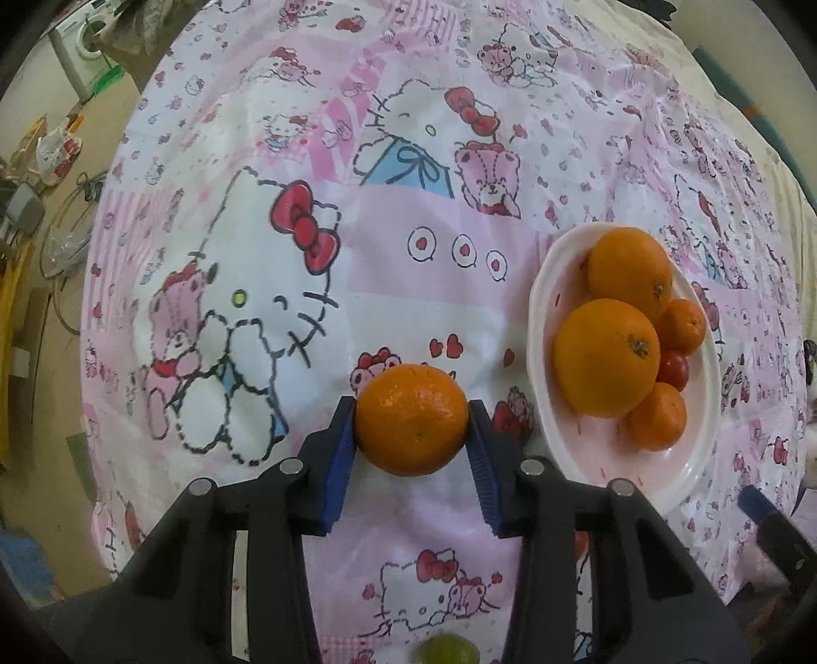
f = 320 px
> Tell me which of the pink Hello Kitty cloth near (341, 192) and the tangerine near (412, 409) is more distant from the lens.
The pink Hello Kitty cloth
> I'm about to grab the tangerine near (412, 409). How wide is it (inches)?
~1.6 inches
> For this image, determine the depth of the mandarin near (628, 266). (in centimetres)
~14.5 centimetres
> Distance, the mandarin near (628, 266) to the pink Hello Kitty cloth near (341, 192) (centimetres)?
~16.4 centimetres
